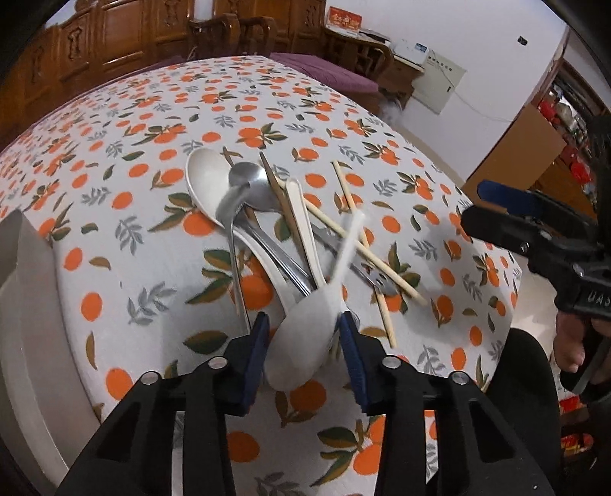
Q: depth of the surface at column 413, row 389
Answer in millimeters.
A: 62 mm
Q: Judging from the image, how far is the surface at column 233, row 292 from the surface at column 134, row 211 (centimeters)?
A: 11.1 cm
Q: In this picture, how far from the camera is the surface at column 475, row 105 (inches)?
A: 37.8 in
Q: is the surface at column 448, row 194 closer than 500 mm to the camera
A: Yes
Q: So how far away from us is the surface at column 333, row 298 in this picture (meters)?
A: 0.132 m
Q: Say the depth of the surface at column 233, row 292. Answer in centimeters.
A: 14.5 cm
